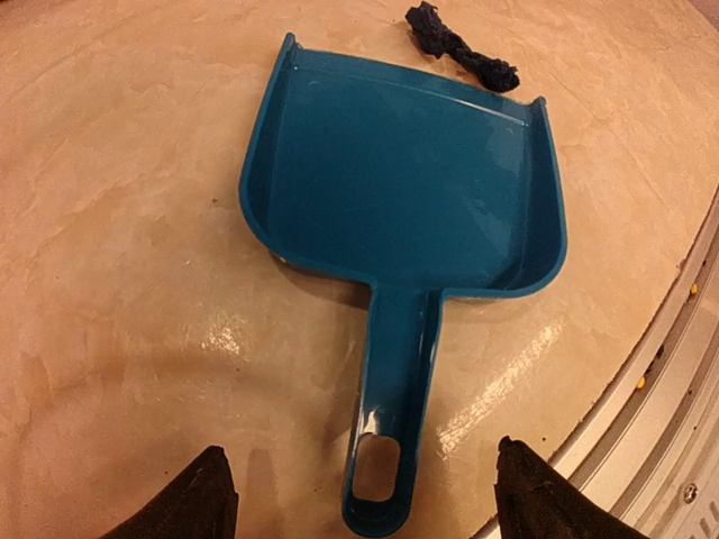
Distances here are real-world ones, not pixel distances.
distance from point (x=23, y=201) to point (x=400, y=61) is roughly 7.5 in
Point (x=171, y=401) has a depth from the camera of 4.6 in.
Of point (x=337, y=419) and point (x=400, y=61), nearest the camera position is point (x=337, y=419).
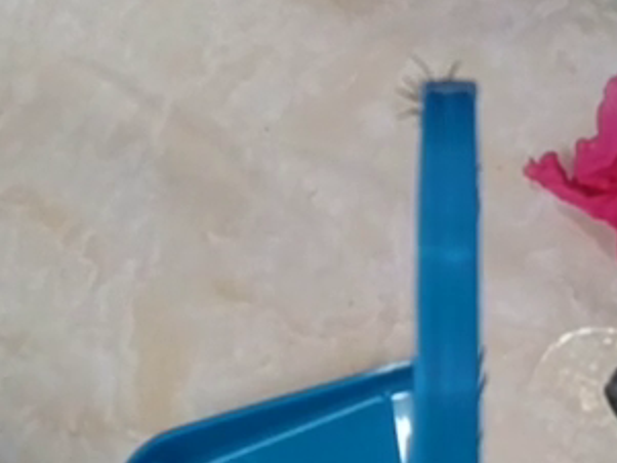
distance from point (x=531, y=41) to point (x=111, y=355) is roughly 7.8 in
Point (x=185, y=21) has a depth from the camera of 17.6 in.
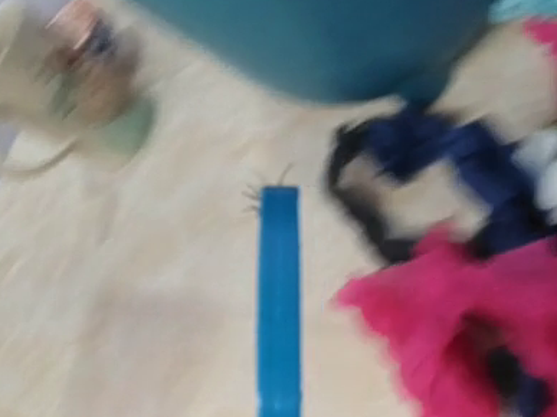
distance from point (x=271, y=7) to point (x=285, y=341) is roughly 8.4 in
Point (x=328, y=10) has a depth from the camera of 13.1 in.
